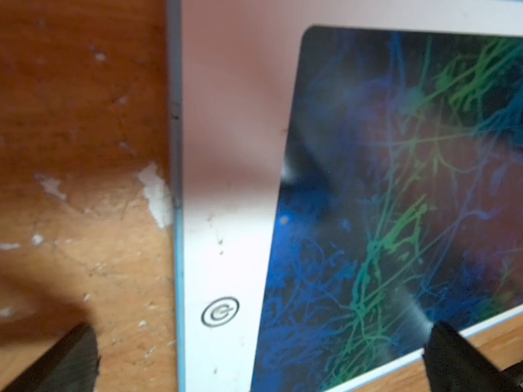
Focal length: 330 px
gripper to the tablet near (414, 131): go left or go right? right
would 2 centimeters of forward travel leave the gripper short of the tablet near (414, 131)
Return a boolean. true
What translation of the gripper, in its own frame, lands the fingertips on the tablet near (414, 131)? 5.1 centimeters to the right, 4.6 centimeters up and 3.7 centimeters forward
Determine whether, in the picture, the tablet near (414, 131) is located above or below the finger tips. above
